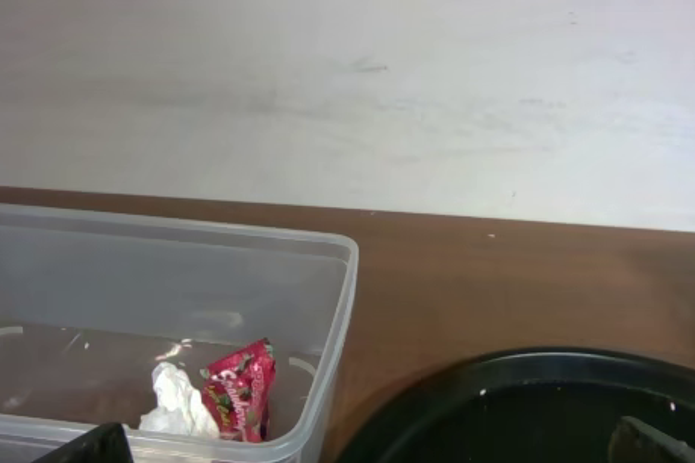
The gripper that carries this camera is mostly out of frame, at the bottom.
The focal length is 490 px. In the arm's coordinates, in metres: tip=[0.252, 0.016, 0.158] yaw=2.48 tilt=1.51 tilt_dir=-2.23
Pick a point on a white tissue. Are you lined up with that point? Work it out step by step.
White tissue: at (176, 416)
Going straight down, the gripper lands: below the image
Gap right in the image ≈ -0.106 m
Gap up in the image ≈ 0.134 m
Image right, in the arm's axes = (cos(yaw), sin(yaw)) = (cos(2.48), sin(2.48)) = (-0.789, 0.614)
Image up, in the arm's axes = (-sin(yaw), cos(yaw)) = (-0.614, -0.789)
Move = gap right × image right + gap up × image up = -0.106 × (-0.789, 0.614) + 0.134 × (-0.614, -0.789) = (0.001, -0.171) m
New position = tip + move = (0.252, 0.016) + (0.001, -0.171) = (0.253, -0.155) m
Length of the move = √(0.001² + (-0.171)²) = 0.171 m
Lined up (within 0.02 m)? 0.171 ≥ 0.02, so no
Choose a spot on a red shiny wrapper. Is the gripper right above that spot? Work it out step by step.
Red shiny wrapper: at (239, 389)
Going straight down, the gripper lands: below the image
Gap right in the image ≈ -0.080 m
Gap up in the image ≈ 0.173 m
Image right, in the arm's axes = (cos(yaw), sin(yaw)) = (cos(2.48), sin(2.48)) = (-0.789, 0.614)
Image up, in the arm's axes = (-sin(yaw), cos(yaw)) = (-0.614, -0.789)
Move = gap right × image right + gap up × image up = -0.080 × (-0.789, 0.614) + 0.173 × (-0.614, -0.789) = (-0.043, -0.186) m
New position = tip + move = (0.252, 0.016) + (-0.043, -0.186) = (0.209, -0.170) m
Length of the move = √((-0.043)² + (-0.186)²) = 0.191 m
Lined up (within 0.02 m)? 0.191 ≥ 0.02, so no
